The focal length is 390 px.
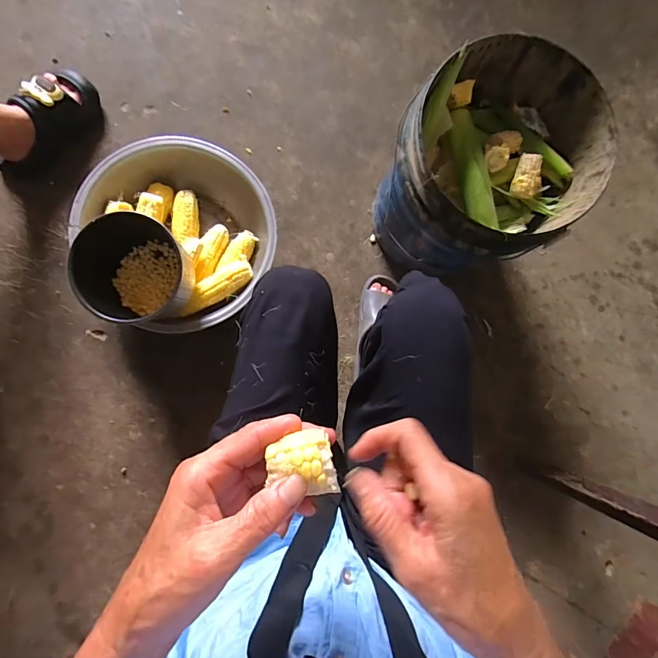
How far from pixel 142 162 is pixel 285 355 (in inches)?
21.34

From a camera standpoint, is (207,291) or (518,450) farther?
(518,450)

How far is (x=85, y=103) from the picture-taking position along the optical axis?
777mm

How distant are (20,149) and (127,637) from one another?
2.867 ft

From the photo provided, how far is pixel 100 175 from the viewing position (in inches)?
28.00

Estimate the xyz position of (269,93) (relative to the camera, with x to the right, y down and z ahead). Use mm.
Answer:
(-130, -519, 863)

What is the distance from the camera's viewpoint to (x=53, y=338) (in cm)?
77.9

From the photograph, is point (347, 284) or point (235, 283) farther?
point (347, 284)

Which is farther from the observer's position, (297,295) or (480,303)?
(480,303)

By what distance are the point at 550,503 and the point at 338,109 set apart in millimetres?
1017

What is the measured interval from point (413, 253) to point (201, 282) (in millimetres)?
400

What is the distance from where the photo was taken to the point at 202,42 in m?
0.86

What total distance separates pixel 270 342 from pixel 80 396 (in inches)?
21.55

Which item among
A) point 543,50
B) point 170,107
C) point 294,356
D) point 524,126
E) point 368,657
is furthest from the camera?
point 170,107

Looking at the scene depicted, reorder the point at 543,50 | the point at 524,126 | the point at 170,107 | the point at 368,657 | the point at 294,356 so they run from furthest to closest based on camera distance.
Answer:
the point at 170,107
the point at 524,126
the point at 543,50
the point at 294,356
the point at 368,657

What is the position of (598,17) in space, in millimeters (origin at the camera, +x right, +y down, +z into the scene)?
(667, -770, 969)

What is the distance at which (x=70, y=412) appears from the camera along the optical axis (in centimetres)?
77.2

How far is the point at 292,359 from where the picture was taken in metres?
0.46

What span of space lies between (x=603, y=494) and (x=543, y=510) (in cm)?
24.5

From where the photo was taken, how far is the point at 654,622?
853mm

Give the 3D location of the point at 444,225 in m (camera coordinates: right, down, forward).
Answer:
(0.167, -0.149, 0.567)

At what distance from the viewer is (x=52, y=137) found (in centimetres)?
76.3

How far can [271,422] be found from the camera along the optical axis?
25.4 cm
